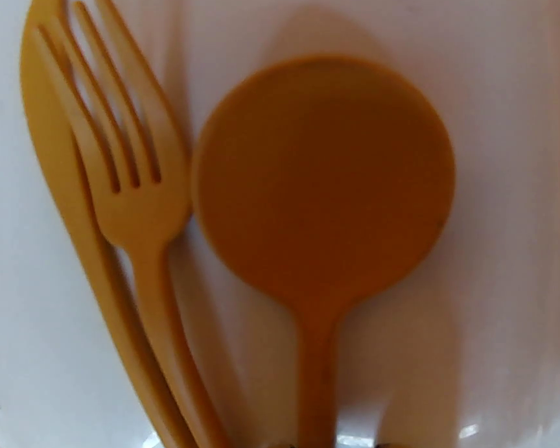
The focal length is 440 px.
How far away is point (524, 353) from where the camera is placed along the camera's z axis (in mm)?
79

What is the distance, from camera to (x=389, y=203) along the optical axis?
0.225 feet

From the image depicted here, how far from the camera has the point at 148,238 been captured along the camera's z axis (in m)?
0.083

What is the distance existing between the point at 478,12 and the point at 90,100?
3.10 inches

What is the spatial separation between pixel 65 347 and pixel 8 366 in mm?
30

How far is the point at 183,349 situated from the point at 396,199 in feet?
0.170

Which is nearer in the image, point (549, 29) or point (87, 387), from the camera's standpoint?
point (549, 29)

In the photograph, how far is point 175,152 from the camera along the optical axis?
0.080 m

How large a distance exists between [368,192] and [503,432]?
0.225 feet

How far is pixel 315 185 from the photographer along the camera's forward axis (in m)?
0.069

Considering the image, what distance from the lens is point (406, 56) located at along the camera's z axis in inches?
2.80

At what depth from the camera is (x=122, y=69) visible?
0.080 m

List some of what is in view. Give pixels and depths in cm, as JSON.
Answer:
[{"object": "fork", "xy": [121, 162], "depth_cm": 8.1}, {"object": "spoon", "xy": [323, 175], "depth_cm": 6.9}]

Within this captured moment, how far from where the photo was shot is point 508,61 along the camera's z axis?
68 millimetres

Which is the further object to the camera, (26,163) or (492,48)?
(26,163)

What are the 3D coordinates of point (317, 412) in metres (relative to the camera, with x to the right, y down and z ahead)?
(0.007, 0.037, 0.080)

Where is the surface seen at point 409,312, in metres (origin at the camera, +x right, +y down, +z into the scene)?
(0.025, 0.017, 0.081)
